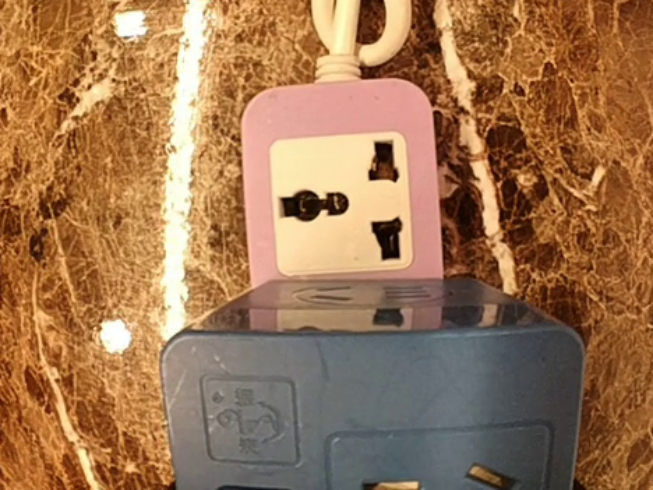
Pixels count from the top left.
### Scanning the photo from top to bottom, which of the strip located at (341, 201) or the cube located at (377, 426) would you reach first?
the strip

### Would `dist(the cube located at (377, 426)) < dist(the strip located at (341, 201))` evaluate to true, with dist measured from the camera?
yes

